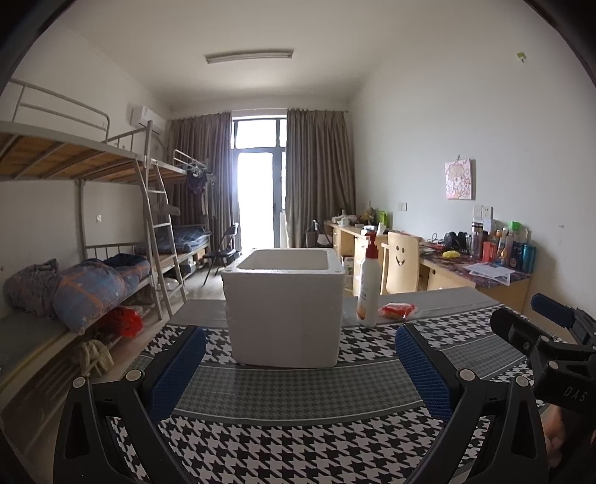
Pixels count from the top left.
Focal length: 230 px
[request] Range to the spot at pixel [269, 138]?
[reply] Approx. 3638 millimetres
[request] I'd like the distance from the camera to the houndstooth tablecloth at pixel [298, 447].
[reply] Approx. 191 millimetres
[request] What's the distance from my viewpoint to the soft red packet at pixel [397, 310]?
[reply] Approx. 481 millimetres
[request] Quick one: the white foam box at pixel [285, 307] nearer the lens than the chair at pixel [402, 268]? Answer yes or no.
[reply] Yes
